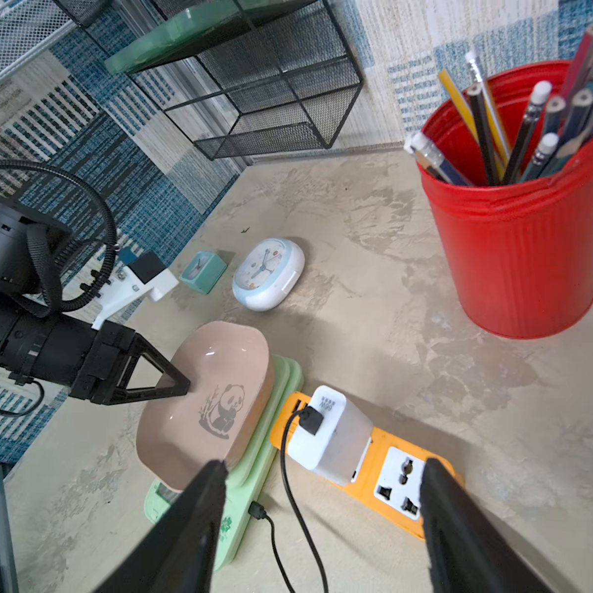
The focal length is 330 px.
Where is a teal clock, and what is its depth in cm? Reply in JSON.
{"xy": [203, 273], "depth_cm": 54.5}
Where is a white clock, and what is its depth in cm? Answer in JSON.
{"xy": [268, 275], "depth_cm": 44.5}
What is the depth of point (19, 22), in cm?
50.0
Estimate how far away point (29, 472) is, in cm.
52.8
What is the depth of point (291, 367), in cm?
35.4
